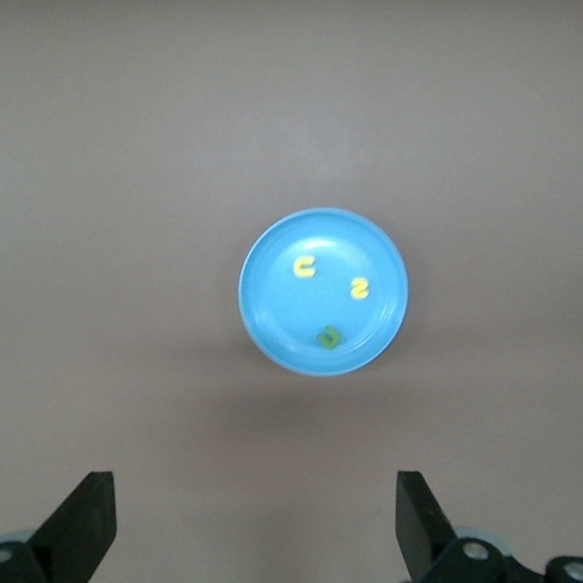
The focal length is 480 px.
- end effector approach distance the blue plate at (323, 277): 42 cm.
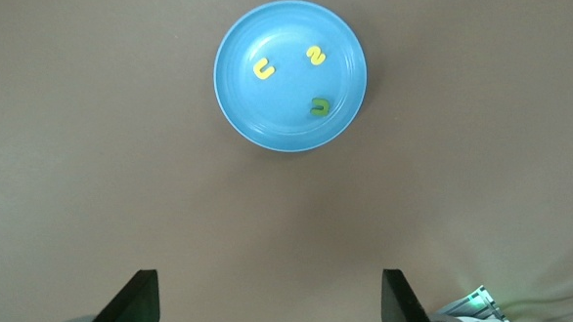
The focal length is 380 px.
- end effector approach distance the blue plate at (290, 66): 35 cm.
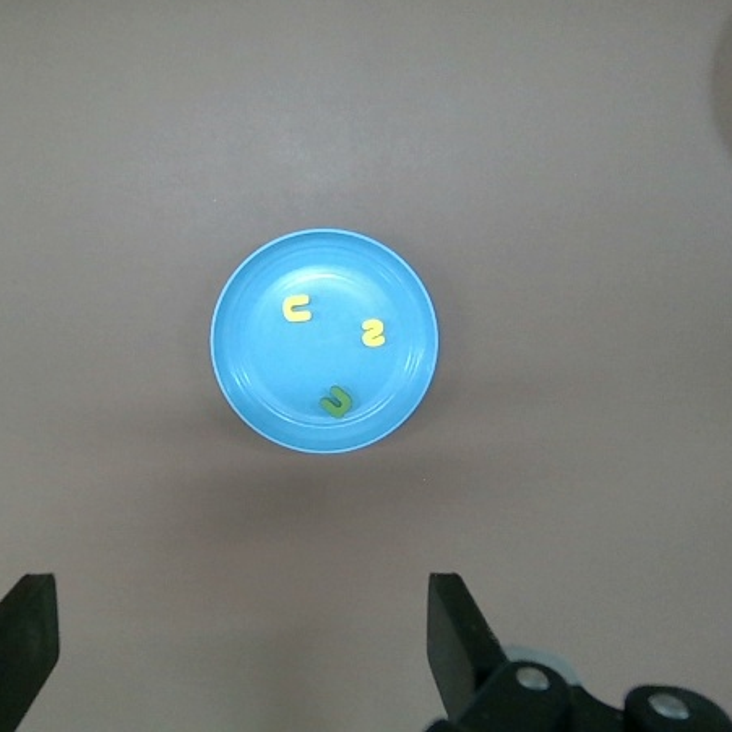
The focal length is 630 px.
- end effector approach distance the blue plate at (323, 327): 41 cm.
